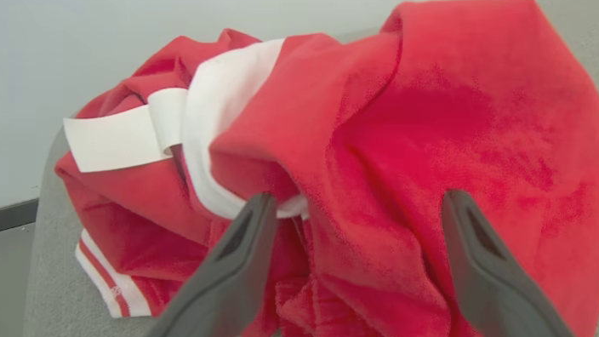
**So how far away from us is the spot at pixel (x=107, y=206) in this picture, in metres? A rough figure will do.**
The camera is 0.19 m from the spot at pixel (x=107, y=206).

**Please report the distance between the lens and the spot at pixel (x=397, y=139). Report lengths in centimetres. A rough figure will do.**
Estimated at 13 cm.

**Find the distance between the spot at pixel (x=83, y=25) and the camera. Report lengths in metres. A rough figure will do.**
That's 0.59 m.

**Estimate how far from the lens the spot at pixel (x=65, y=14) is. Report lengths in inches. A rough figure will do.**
Somewhere near 23 in.

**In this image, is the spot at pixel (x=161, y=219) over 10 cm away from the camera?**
yep

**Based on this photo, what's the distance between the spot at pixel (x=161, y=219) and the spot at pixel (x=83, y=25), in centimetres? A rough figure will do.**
Approximately 52 cm.

